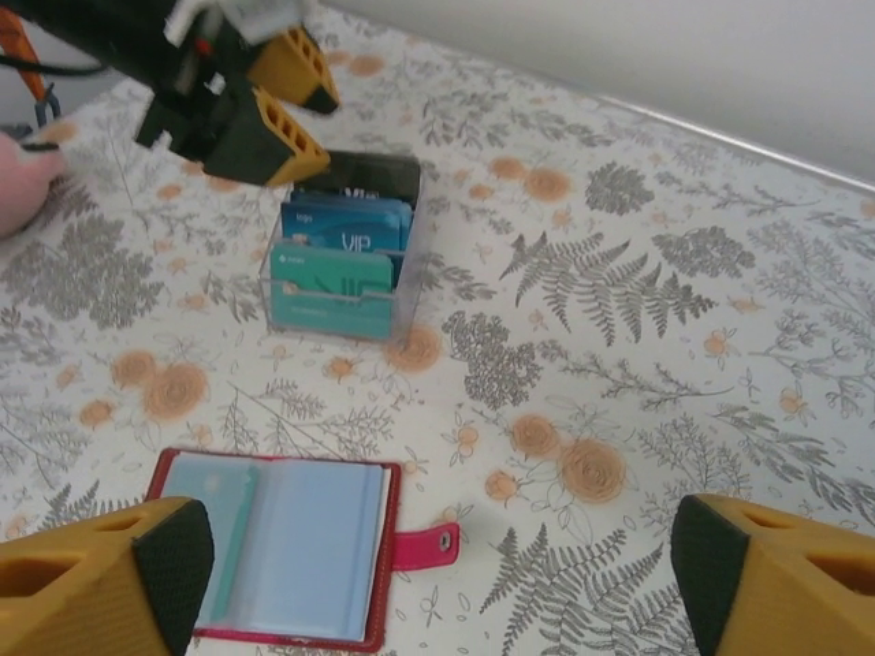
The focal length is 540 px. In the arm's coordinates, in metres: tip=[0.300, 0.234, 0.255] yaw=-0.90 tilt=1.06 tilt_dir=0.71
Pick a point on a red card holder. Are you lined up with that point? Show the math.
Red card holder: at (432, 547)
Going straight down, the gripper lands at: (474, 638)
Error right in the picture ≈ -0.021 m
Error up in the picture ≈ 0.044 m
Picture right, in the arm's axes = (cos(yaw), sin(yaw)) = (cos(-0.90), sin(-0.90)) = (0.622, -0.783)
Picture up, in the arm's axes = (-sin(yaw), cos(yaw)) = (0.783, 0.622)
Move = error right · picture right + error up · picture up = -0.021 · (0.622, -0.783) + 0.044 · (0.783, 0.622) = (0.021, 0.044) m
Goal = tip + move = (0.300, 0.234) + (0.021, 0.044) = (0.321, 0.278) m
Length of the move = √(0.021² + 0.044²) = 0.049 m
Lined up (within 0.02 m)? 0.049 ≥ 0.02, so no
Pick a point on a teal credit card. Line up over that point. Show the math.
Teal credit card: at (308, 274)
Going straight down, the gripper lands at: (474, 638)
Error right in the picture ≈ -0.107 m
Error up in the picture ≈ 0.220 m
Picture right, in the arm's axes = (cos(yaw), sin(yaw)) = (cos(-0.90), sin(-0.90)) = (0.622, -0.783)
Picture up, in the arm's axes = (-sin(yaw), cos(yaw)) = (0.783, 0.622)
Move = error right · picture right + error up · picture up = -0.107 · (0.622, -0.783) + 0.220 · (0.783, 0.622) = (0.106, 0.221) m
Goal = tip + move = (0.300, 0.234) + (0.106, 0.221) = (0.406, 0.455) m
Length of the move = √(0.106² + 0.221²) = 0.245 m
Already lined up (within 0.02 m)? 0.245 ≥ 0.02, so no
